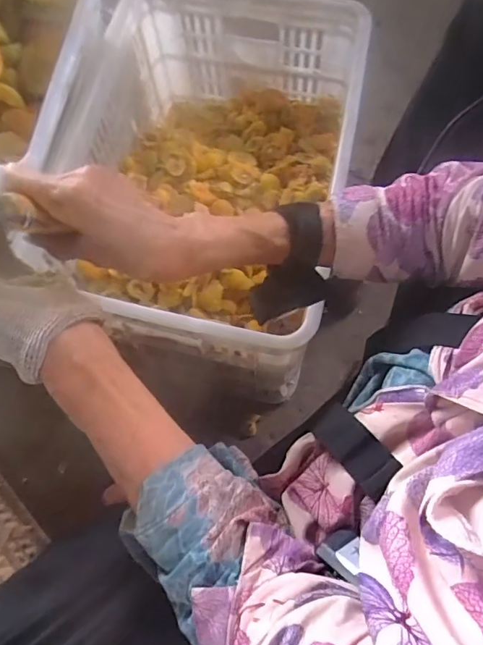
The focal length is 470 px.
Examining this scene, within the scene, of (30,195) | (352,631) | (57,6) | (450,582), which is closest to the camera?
(450,582)

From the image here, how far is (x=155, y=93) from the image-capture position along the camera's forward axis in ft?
2.52

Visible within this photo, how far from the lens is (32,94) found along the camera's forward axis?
1.843 ft

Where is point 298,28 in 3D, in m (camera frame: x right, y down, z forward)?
(0.078, -0.394, 0.643)

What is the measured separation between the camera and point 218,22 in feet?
2.18

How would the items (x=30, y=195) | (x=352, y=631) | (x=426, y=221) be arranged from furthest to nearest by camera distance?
(x=426, y=221)
(x=30, y=195)
(x=352, y=631)

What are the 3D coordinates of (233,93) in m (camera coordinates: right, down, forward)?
(-0.012, -0.374, 0.780)

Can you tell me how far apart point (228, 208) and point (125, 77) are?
238mm

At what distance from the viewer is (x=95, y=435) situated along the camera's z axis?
30.4cm

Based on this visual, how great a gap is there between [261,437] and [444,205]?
18.17 inches

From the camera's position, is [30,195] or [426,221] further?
[426,221]

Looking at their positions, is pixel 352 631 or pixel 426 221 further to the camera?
pixel 426 221

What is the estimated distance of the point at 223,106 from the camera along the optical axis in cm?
78.1

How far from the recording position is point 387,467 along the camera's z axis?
1.027ft

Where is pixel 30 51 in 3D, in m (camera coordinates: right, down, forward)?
(-0.240, -0.307, 0.549)

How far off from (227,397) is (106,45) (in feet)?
1.64

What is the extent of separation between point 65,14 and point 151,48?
219mm

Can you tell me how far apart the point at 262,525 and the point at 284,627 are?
3.00 inches

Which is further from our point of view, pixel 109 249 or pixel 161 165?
pixel 161 165

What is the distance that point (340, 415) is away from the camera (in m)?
0.35

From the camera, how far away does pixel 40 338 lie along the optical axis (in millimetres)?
288

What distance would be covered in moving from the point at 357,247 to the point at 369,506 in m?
0.20

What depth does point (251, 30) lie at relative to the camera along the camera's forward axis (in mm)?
663
